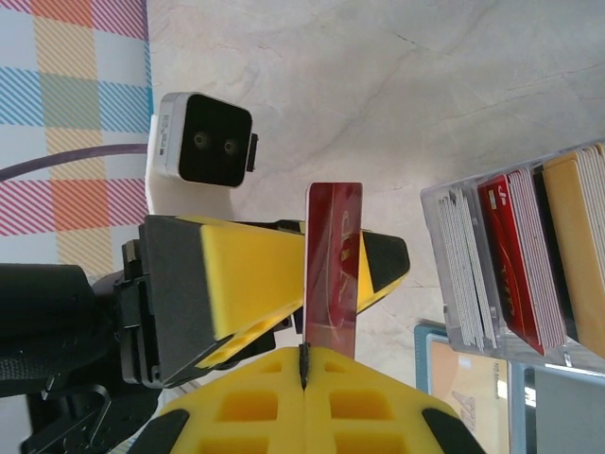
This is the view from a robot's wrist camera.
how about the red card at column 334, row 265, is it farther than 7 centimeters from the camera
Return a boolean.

true

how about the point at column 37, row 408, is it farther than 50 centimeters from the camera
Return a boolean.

false

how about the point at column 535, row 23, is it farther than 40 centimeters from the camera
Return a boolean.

false

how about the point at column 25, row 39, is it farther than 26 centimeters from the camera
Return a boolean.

true

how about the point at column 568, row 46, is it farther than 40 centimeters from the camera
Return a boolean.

false

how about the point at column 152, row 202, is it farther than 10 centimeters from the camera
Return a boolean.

true

